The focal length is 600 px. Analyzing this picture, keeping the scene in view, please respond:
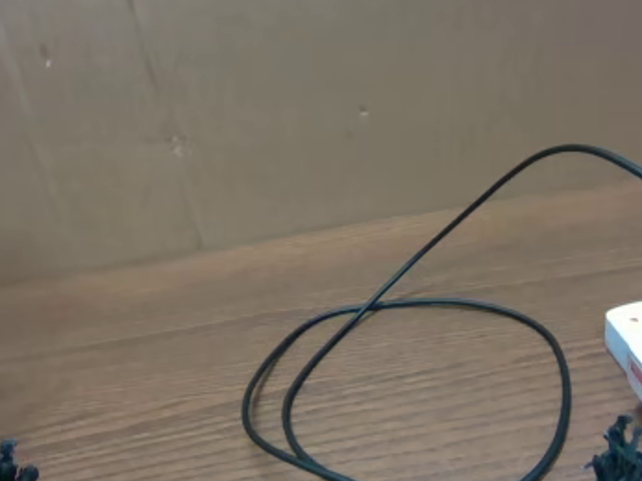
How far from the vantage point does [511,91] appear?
1.905 ft

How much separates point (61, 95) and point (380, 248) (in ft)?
1.15

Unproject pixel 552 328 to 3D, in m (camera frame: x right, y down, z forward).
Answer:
(0.158, 0.060, 0.413)

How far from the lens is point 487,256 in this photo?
1.712ft

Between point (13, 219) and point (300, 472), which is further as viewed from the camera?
point (13, 219)

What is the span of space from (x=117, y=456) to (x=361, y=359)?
0.17 metres

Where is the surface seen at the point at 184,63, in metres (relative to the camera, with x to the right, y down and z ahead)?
(-0.132, -0.170, 0.577)

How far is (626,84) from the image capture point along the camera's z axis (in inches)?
22.68

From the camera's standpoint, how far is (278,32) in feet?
1.85

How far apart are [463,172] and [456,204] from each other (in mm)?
34

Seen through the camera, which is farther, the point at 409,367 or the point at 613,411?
the point at 409,367

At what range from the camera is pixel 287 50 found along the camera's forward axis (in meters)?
0.57

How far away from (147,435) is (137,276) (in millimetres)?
263

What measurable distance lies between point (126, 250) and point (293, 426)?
0.36m

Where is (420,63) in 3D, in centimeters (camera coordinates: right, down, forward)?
(9.4, -16.7, 57.3)

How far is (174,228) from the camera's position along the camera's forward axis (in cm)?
64.8

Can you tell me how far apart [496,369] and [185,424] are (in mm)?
207

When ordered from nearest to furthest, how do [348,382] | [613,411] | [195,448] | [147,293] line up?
1. [613,411]
2. [195,448]
3. [348,382]
4. [147,293]

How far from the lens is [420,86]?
581mm

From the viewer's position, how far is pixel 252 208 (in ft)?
2.09

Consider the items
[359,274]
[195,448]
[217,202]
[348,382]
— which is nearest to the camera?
[195,448]

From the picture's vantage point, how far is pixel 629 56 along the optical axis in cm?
56.5

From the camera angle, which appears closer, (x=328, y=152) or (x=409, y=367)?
(x=409, y=367)
